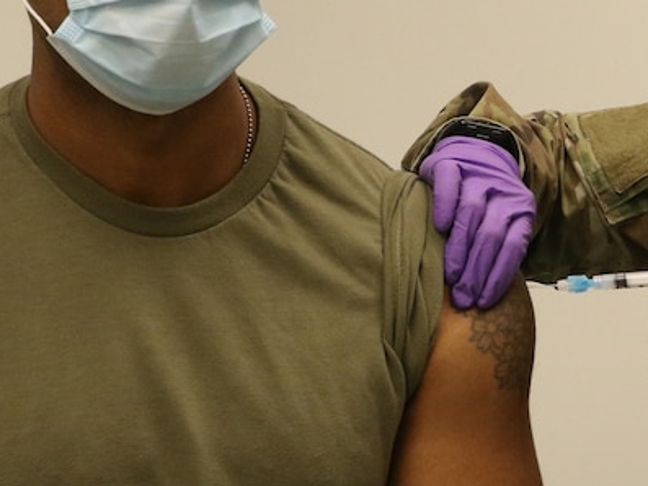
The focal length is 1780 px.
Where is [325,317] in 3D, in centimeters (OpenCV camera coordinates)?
(0, 7, 159)

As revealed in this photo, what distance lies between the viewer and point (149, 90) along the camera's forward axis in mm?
1551

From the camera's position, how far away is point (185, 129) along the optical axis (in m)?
1.60

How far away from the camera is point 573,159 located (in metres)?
2.02

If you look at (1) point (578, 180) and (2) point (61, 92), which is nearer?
(2) point (61, 92)

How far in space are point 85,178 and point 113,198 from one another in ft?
0.10

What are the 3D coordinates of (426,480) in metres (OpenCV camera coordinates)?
(0.09, 0.22, 1.61)

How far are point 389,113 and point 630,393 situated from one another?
2.23 feet

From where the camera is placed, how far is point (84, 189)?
157 centimetres

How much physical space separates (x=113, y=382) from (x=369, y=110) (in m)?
1.76

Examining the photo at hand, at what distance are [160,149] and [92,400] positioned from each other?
0.77 feet

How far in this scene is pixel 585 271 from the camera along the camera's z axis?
2.10 m

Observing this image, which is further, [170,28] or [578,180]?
[578,180]

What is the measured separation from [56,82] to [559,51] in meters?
1.48

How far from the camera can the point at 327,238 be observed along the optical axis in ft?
5.33

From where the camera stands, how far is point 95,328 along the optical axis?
5.03 feet

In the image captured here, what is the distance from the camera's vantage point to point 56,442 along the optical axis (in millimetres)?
1496

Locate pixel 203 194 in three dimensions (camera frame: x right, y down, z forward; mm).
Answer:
(-108, -43, 1617)

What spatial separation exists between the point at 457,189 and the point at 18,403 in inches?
19.5

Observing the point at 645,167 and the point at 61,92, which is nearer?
the point at 61,92

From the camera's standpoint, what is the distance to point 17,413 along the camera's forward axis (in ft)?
4.90
